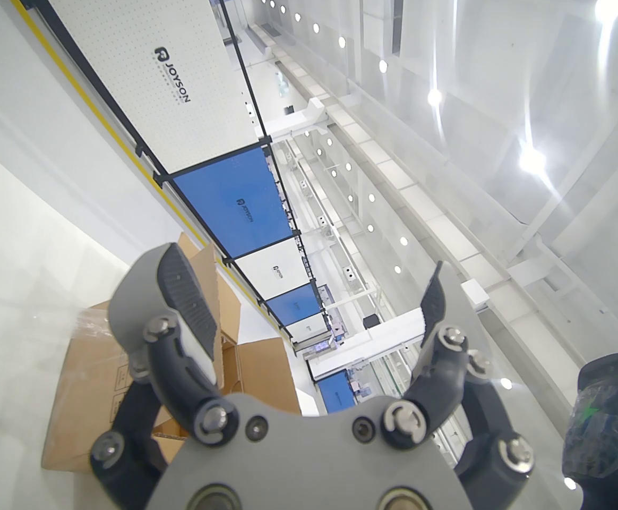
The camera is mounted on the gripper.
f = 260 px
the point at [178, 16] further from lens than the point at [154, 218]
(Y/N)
N.
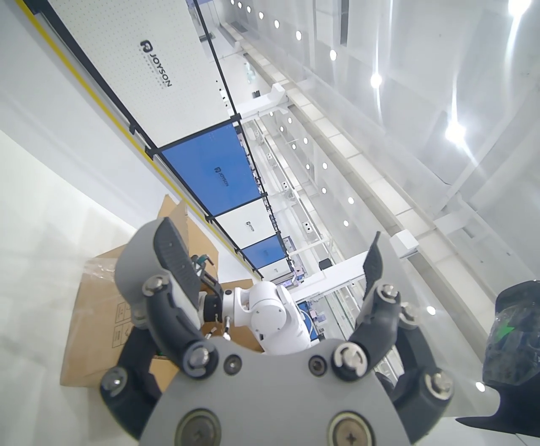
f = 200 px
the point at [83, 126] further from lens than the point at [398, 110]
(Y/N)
N.
